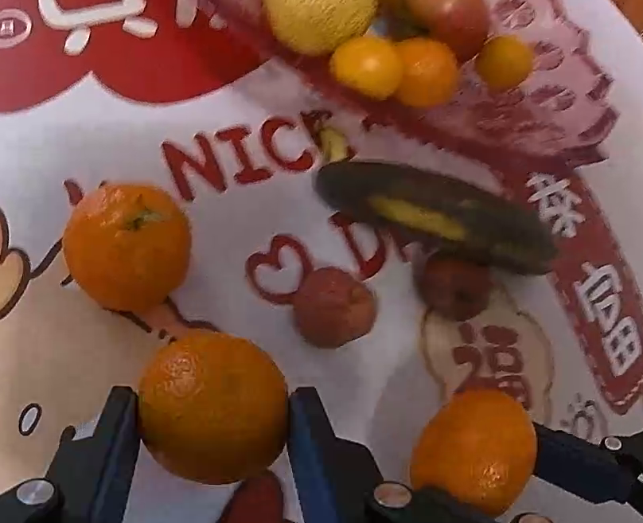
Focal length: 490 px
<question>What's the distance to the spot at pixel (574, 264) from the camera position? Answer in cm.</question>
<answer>27 centimeters.</answer>
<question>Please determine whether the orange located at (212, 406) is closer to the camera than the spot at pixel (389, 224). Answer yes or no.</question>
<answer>Yes.</answer>
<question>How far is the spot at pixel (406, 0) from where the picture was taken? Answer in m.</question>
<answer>0.24 meters.</answer>
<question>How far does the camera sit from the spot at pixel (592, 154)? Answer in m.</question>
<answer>0.20 meters.</answer>
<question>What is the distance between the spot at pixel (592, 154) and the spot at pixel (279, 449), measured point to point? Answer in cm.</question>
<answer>19 centimeters.</answer>
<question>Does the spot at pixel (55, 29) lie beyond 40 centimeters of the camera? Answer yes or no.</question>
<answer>No.</answer>
